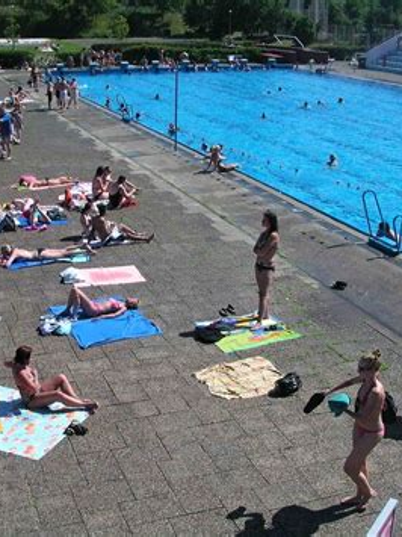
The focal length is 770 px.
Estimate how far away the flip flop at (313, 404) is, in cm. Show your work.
Edges: (303, 412), (324, 392)
True span ≈ 28.3 cm
Span in the image = √((324 − 303)² + (412 − 392)²) = 29 px
Depth = focal length × true span ÷ span in the image = 770 × 28.3 ÷ 29 = 751.4 cm
